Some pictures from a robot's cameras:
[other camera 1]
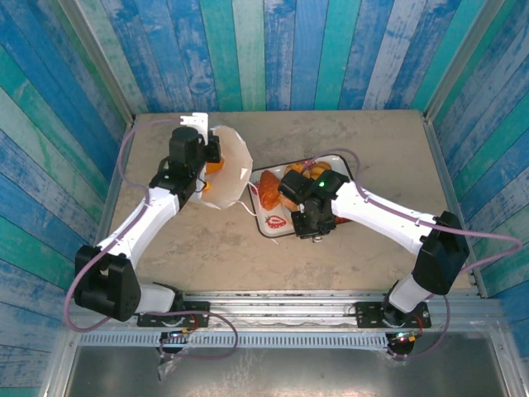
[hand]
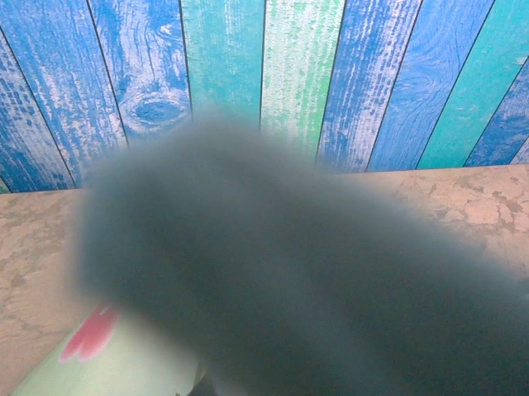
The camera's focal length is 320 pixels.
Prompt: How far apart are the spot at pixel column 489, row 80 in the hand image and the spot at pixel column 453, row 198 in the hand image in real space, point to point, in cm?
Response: ~18.1 cm

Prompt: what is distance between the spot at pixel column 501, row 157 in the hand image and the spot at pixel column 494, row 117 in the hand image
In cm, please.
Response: ~10.3 cm

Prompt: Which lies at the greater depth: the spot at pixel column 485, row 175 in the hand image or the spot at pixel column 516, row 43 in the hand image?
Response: the spot at pixel column 485, row 175 in the hand image

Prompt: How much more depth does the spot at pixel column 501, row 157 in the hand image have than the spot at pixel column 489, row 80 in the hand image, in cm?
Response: ~11.2 cm

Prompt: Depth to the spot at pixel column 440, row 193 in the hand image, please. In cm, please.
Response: ~51.4 cm

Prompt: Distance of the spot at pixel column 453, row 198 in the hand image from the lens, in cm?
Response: ~50.6 cm

